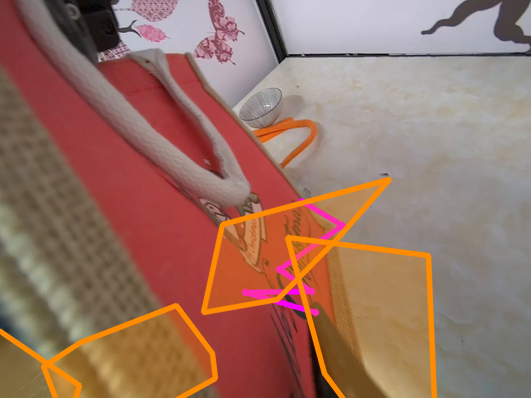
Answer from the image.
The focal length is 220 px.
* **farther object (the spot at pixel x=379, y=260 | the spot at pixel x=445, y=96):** The spot at pixel x=445, y=96.
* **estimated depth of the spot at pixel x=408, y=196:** 12.7 in.
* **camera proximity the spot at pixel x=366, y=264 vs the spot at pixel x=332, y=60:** The spot at pixel x=366, y=264.
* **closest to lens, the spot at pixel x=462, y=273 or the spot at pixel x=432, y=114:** The spot at pixel x=462, y=273.
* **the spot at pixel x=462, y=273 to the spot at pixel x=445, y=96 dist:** 11.9 in.
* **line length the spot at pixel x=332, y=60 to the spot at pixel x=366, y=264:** 22.3 in.
